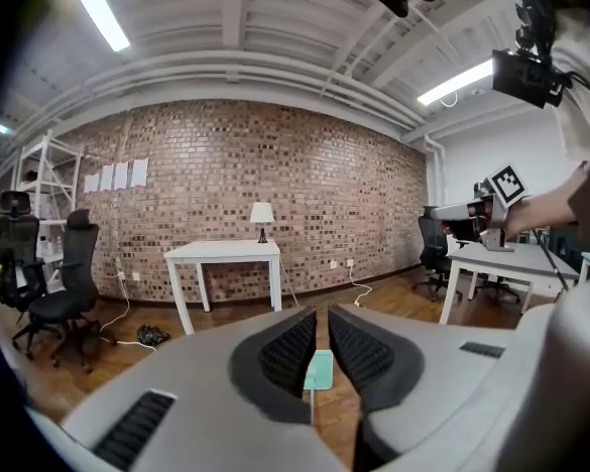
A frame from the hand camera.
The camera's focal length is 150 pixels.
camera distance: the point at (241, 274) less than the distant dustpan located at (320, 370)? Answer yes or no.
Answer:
no
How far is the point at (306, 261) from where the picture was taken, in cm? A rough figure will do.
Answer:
The distance between the lens and the point at (306, 261) is 174 cm.
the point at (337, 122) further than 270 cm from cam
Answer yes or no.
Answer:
no
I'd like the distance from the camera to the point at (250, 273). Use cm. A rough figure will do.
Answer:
From where the picture was taken, the point at (250, 273) is about 159 cm away.
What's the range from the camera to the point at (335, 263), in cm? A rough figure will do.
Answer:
Along the camera's viewing axis, the point at (335, 263) is 184 cm out.
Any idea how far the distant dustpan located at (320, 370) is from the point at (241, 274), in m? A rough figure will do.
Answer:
The segment joining the distant dustpan located at (320, 370) and the point at (241, 274) has a length of 1.16 m.
